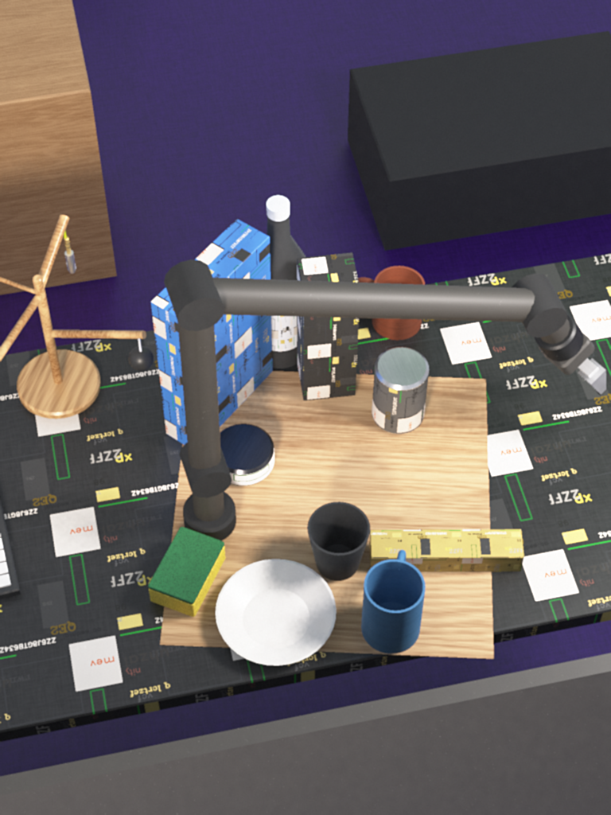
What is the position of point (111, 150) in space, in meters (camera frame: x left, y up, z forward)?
(0.465, 0.616, 3.764)

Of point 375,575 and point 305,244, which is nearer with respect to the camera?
point 375,575

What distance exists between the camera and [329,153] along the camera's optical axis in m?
3.761

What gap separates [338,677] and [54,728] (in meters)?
1.058

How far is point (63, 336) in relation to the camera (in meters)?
2.131

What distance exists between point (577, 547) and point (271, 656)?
0.438 meters

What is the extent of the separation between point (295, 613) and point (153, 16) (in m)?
2.433

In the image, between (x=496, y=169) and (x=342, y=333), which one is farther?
(x=496, y=169)

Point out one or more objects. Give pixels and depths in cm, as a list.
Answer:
- can (247, 453): 213.3 cm
- cup (338, 539): 207.5 cm

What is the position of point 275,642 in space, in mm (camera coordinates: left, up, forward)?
(38, -300, 1996)

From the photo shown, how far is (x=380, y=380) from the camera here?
6.946 feet

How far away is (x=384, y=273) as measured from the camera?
2.274 meters

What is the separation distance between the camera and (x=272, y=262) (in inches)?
82.69

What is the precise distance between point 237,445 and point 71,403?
254 mm

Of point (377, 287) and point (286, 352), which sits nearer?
point (377, 287)

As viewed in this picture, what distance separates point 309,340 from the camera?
83.45 inches

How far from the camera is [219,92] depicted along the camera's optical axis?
3.886 meters

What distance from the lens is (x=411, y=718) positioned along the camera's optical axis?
1626 mm
